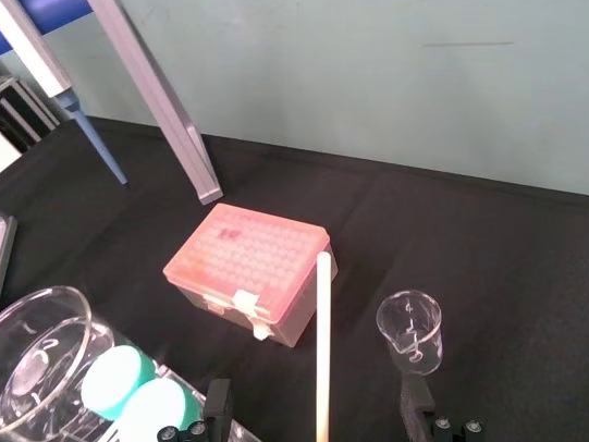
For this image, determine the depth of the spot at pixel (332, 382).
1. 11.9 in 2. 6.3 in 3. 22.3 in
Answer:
1
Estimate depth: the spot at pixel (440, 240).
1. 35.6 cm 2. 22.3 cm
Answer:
1
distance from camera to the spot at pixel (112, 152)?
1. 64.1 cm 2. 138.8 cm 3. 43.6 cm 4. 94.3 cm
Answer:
1
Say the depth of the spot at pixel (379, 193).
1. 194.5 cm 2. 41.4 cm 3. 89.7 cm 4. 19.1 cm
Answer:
2
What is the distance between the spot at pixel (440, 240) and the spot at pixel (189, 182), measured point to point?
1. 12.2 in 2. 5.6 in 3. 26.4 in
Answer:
1
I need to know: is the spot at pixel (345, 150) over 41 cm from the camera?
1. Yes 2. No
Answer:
1
